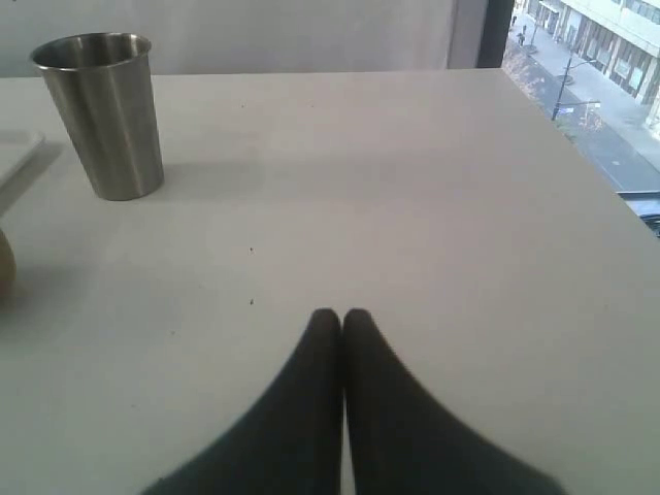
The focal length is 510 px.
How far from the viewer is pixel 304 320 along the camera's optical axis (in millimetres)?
324

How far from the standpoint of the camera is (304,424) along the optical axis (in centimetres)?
7.1

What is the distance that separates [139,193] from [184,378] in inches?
8.10

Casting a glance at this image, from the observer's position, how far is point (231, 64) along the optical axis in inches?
30.15

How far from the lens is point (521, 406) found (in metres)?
0.27

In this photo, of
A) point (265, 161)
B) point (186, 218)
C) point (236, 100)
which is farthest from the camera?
point (236, 100)

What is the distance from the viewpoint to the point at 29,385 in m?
0.28

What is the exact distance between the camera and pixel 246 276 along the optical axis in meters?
0.36

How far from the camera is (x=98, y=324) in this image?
320 mm

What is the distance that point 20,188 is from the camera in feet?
1.49

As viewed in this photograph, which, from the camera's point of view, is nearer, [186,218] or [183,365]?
[183,365]

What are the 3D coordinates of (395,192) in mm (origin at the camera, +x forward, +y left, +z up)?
(454, -59, 26)

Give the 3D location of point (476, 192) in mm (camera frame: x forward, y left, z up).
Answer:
(454, -132, 26)

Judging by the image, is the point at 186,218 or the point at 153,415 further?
the point at 186,218

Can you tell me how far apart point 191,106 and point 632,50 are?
5.495ft

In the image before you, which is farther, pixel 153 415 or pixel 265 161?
pixel 265 161

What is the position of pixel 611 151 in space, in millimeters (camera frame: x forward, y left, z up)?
(1842, -1012, 251)

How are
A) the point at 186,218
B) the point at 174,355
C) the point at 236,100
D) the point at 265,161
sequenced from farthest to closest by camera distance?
the point at 236,100 > the point at 265,161 > the point at 186,218 > the point at 174,355

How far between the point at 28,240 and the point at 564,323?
38.6 centimetres

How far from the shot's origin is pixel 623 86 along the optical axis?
5.780 feet

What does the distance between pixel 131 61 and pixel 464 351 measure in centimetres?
30.1

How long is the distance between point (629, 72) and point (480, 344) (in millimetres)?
1800

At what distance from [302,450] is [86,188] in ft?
1.47
